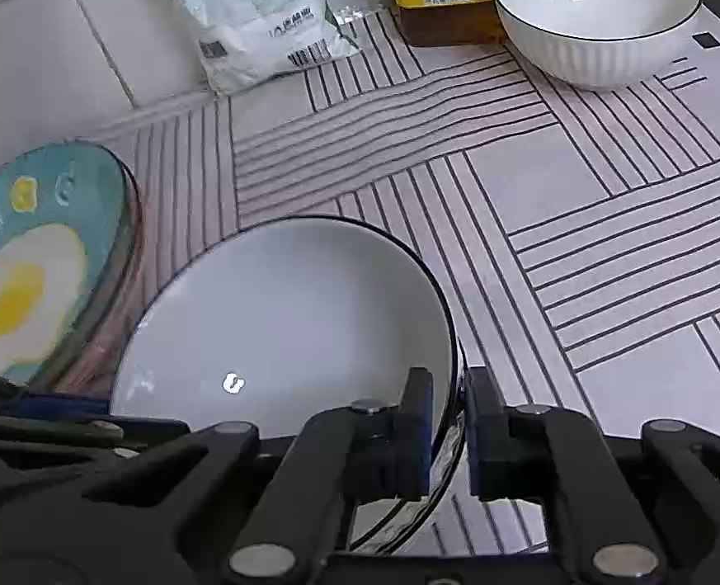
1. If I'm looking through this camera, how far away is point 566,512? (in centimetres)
6.6 cm
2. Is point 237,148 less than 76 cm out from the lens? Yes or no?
yes
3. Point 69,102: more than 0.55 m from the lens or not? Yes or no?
no
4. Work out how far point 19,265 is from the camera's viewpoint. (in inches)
13.4 in
